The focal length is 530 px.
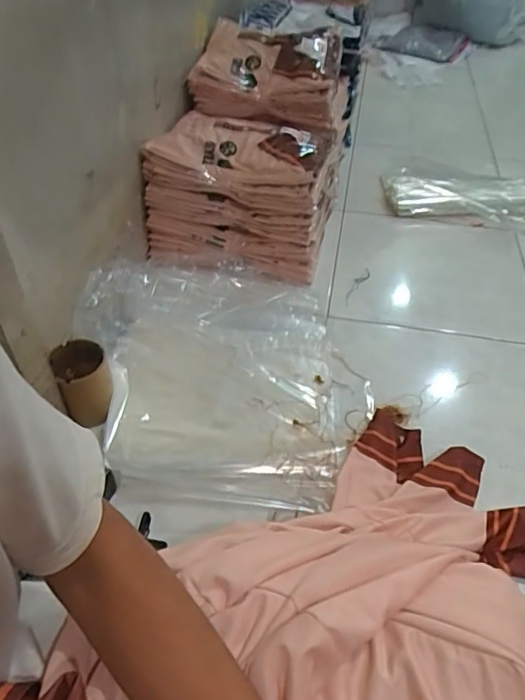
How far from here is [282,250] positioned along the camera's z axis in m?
1.012

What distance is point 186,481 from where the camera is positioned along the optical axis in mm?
712

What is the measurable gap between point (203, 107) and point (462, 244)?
645mm

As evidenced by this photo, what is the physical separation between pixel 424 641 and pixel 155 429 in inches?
18.28

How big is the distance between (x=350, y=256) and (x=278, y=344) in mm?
340

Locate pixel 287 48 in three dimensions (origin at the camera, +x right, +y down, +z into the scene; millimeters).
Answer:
(55, -660, 1164)

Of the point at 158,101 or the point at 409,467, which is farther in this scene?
the point at 158,101

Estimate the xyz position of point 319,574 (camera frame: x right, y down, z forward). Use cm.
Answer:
(5.1, 20.1, 47.5)

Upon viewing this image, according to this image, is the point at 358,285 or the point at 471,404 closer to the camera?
the point at 471,404

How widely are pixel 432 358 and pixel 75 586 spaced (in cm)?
71.2

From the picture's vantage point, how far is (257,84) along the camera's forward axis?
114.4 centimetres

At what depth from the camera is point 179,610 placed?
1.282 ft

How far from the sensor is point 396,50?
75.38 inches

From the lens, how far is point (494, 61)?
213.2 cm

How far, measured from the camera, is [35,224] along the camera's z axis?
0.688 m

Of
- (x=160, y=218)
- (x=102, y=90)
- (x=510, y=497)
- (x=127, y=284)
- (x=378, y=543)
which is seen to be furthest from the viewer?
(x=160, y=218)

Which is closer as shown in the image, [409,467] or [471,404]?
[409,467]

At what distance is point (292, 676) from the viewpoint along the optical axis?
0.406m

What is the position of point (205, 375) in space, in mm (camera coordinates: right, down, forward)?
(-91, 40, 851)

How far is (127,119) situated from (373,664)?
34.74 inches

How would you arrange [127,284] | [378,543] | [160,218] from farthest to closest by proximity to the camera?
1. [160,218]
2. [127,284]
3. [378,543]

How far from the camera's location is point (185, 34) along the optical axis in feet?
3.598

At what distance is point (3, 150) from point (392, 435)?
619mm
